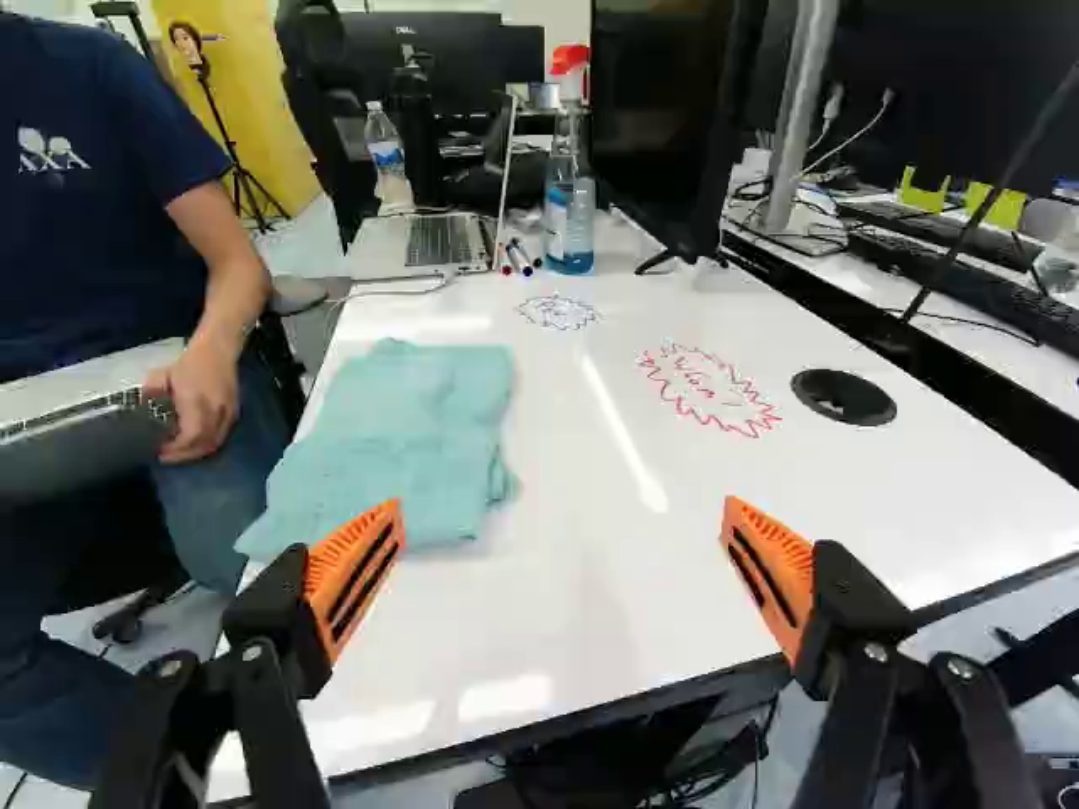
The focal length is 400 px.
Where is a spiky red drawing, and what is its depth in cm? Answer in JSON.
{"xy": [708, 388], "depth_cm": 39.6}
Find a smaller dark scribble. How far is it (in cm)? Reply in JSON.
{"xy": [560, 310], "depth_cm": 52.8}
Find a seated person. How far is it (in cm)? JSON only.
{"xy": [117, 255], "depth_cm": 48.8}
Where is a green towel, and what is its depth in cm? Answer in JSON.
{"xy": [405, 430], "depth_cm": 32.2}
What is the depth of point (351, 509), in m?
0.259
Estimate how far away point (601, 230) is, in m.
0.808
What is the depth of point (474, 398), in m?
0.365
